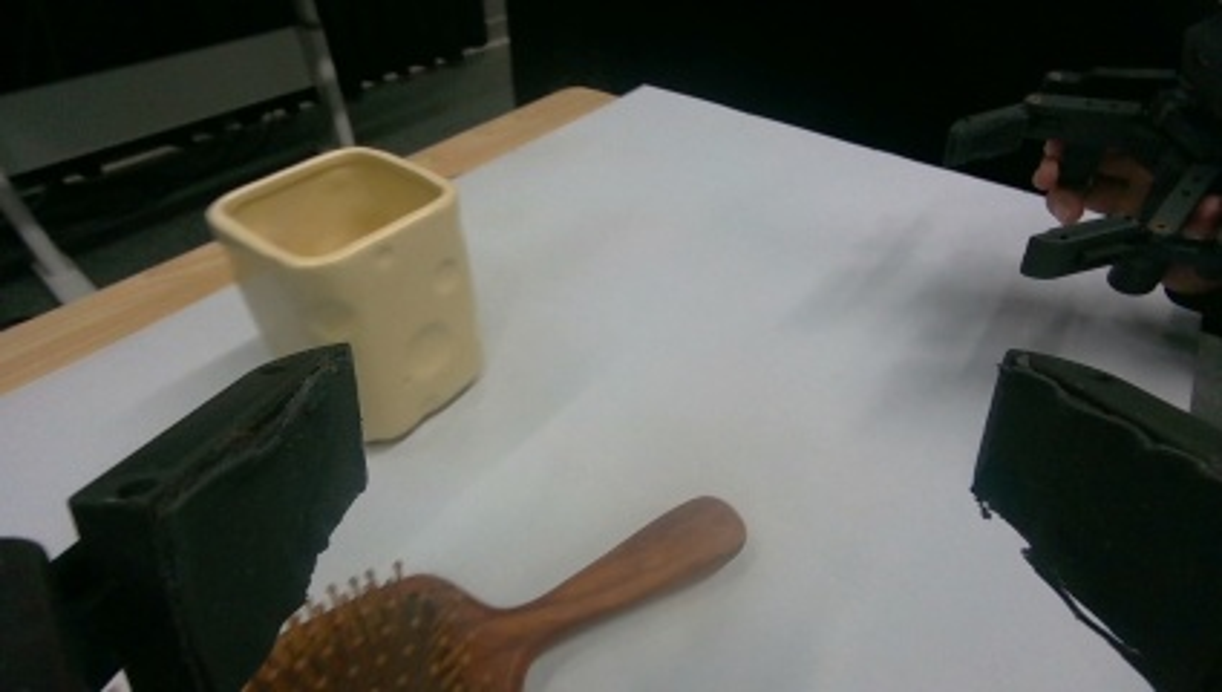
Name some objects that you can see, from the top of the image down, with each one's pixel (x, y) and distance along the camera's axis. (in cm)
yellow ceramic cup: [361, 249]; 23.8 cm
wooden hairbrush: [422, 632]; 22.1 cm

